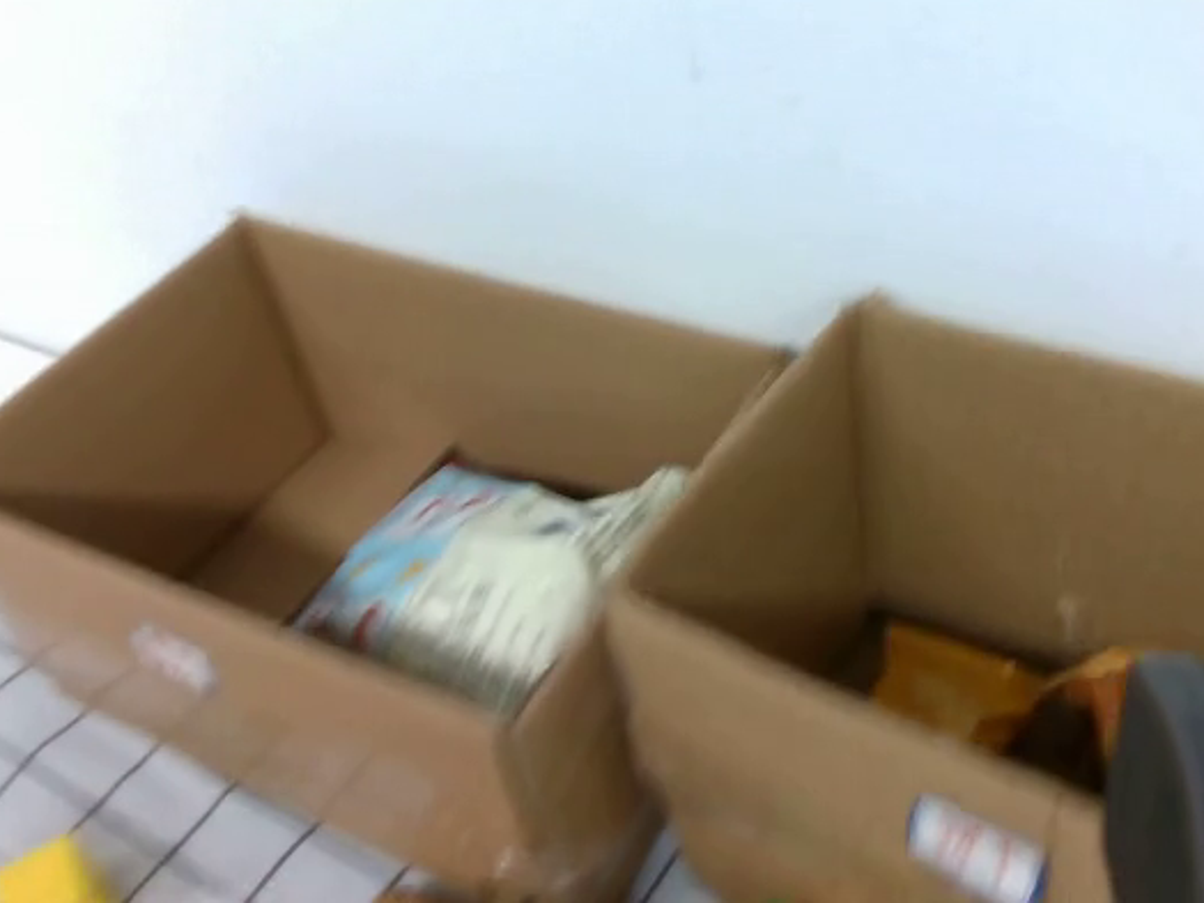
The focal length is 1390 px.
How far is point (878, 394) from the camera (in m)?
0.534
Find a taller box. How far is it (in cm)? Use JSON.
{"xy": [152, 506], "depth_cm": 67.3}
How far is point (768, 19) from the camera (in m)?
0.456
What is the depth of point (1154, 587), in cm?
52.3
